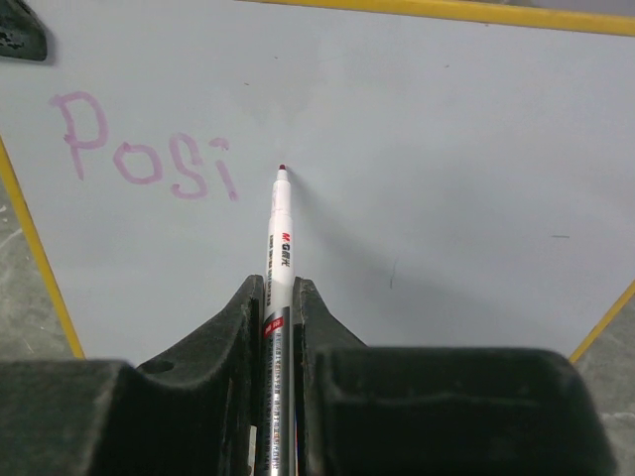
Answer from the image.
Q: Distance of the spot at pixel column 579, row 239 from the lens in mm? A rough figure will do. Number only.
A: 240
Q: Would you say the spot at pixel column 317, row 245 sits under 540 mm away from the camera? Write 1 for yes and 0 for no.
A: 1
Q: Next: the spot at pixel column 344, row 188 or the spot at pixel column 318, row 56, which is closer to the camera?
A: spot at pixel column 318, row 56
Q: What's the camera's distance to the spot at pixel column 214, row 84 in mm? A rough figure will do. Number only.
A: 169
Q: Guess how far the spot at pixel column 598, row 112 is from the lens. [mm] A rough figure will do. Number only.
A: 190
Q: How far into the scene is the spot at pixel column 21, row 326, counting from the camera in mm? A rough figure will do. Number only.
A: 333
